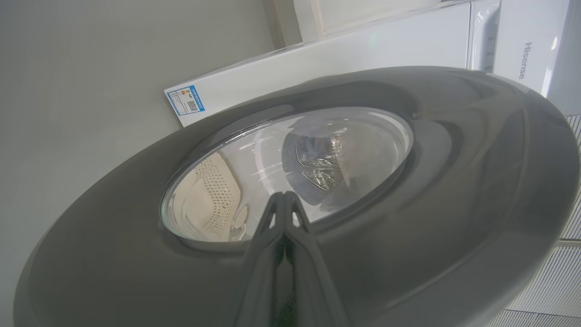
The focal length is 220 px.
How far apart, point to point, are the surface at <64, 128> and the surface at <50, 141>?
Around 3.4cm, point to point.
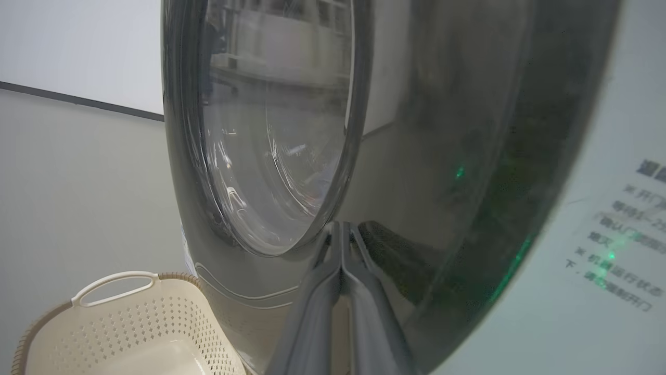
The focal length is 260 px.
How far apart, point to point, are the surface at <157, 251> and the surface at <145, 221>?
Around 13.0cm, point to point.
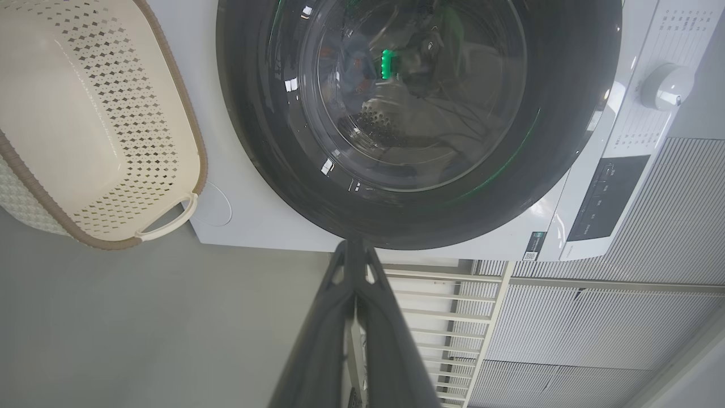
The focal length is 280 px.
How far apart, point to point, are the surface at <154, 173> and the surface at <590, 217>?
Around 68.3cm, point to point.
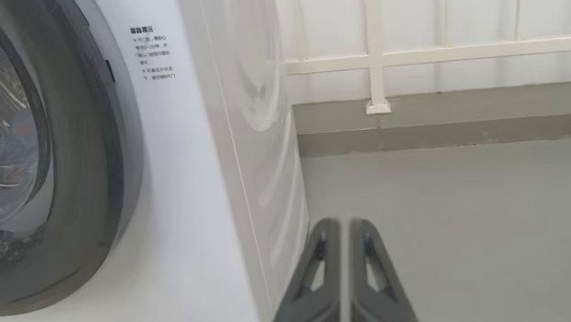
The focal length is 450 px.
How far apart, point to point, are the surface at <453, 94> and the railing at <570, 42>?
Around 30.3cm, point to point.
